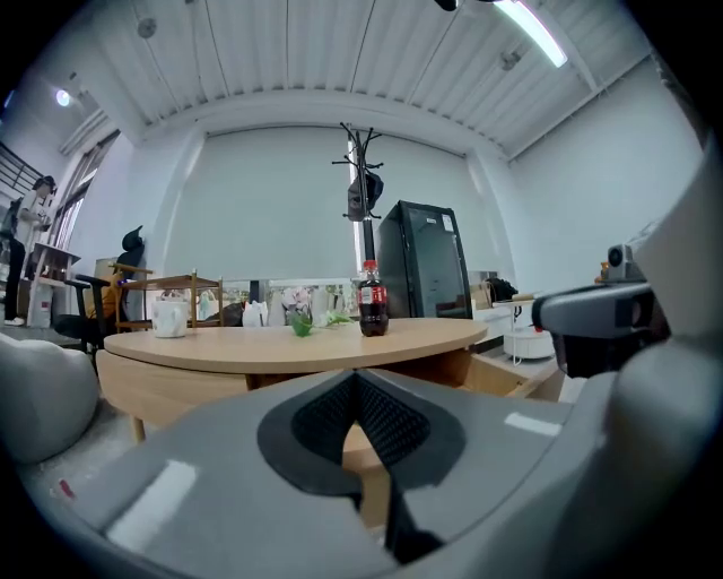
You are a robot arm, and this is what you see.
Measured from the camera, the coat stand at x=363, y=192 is 893 millimetres away.
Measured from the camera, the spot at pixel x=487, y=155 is 1848 millimetres away.
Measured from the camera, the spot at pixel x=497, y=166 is 1863 millimetres away.
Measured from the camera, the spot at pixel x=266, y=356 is 211 millimetres away.
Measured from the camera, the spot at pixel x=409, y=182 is 1612 millimetres away.
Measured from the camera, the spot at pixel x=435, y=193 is 1669 millimetres away.
